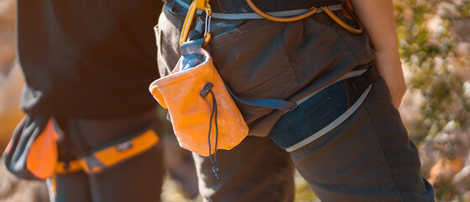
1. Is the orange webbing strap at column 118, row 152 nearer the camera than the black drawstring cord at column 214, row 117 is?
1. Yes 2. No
2
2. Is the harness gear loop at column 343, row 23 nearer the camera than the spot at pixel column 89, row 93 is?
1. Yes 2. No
1
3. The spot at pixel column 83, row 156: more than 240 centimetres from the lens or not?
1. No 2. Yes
1
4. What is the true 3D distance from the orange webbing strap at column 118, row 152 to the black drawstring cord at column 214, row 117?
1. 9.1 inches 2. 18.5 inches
2
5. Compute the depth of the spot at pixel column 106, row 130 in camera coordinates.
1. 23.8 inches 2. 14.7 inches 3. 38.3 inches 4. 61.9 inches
4
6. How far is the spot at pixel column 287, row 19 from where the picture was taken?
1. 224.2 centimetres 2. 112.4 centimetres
2
